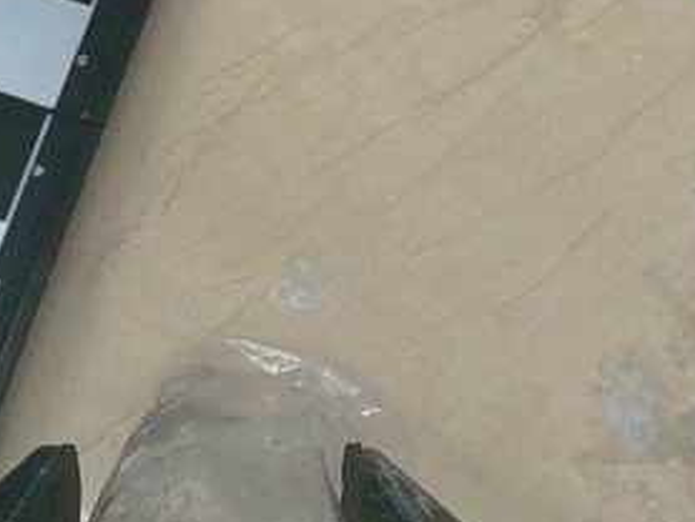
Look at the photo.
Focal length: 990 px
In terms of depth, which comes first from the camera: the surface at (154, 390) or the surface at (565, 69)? the surface at (154, 390)
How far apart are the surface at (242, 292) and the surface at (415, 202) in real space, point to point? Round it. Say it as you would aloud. six centimetres
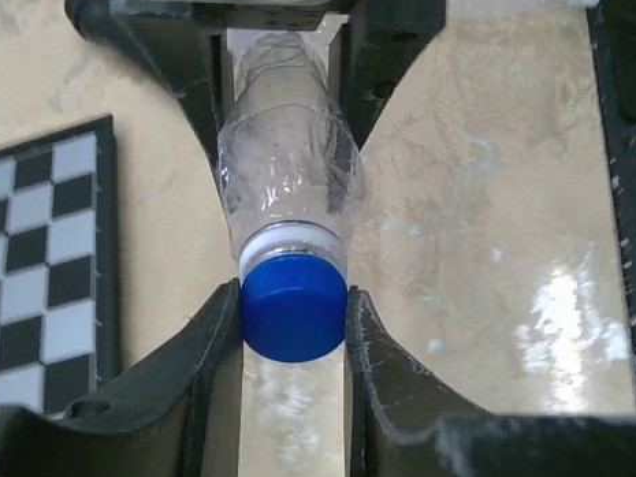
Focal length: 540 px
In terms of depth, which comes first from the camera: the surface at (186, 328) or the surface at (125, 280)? the surface at (186, 328)
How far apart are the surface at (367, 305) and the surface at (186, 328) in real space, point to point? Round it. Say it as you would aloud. four centimetres
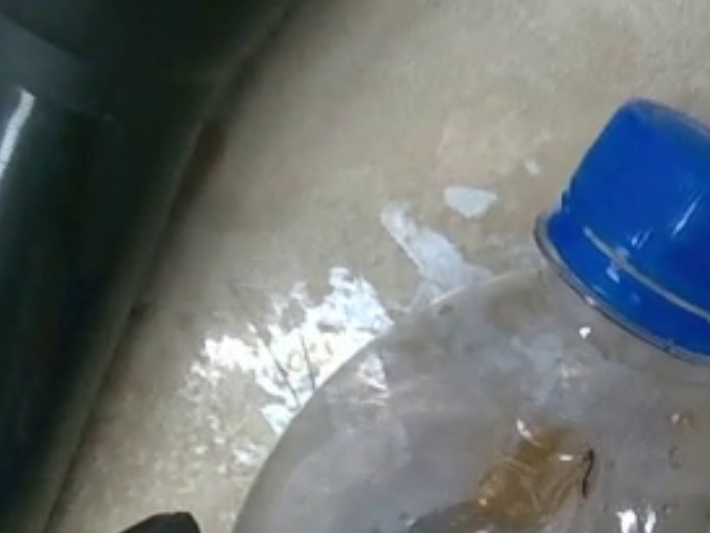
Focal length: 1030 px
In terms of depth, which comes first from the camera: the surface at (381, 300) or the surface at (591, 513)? the surface at (591, 513)
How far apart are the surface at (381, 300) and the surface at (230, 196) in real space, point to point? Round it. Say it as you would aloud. three centimetres
